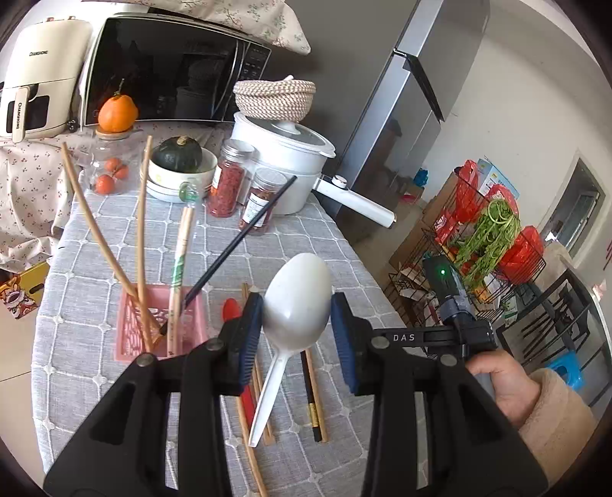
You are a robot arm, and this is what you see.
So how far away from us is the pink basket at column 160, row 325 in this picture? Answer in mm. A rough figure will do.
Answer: ~199mm
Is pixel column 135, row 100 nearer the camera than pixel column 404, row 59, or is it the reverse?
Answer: pixel column 135, row 100
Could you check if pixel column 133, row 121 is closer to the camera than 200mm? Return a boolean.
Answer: false
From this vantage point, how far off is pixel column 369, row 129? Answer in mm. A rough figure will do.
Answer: ~574mm
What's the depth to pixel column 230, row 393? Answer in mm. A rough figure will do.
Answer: ~64mm
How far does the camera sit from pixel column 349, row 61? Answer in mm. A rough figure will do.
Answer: ~536mm
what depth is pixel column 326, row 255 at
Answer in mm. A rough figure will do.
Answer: ~490mm
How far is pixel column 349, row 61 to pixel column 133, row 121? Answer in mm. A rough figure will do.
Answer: ~599mm
